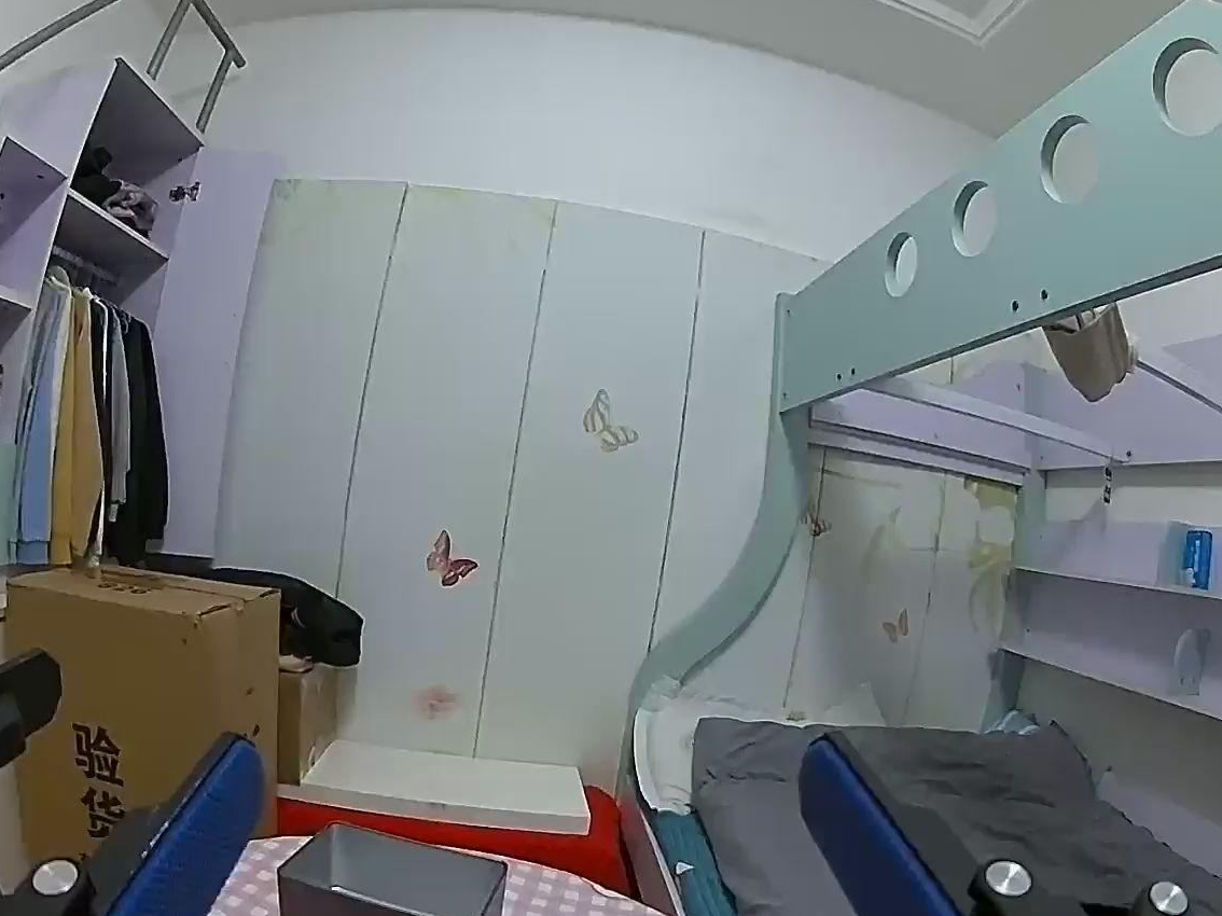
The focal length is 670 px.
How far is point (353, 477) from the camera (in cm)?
157.9
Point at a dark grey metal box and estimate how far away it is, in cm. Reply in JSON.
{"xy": [397, 910], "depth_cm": 36.8}
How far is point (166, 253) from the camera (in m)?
1.43
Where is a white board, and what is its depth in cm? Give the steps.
Position in the image: (444, 394)
Opposite edges: (355, 456), (510, 480)
Size in the image = √((510 − 355)² + (480 − 456)²) = 157 px
Real size ≈ 38.0 cm
Distance = focal length × real size ÷ size in the image = 670 × 38.0 ÷ 157 = 162.2 cm
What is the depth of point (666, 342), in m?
1.57
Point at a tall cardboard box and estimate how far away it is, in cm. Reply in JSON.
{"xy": [168, 662], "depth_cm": 88.3}
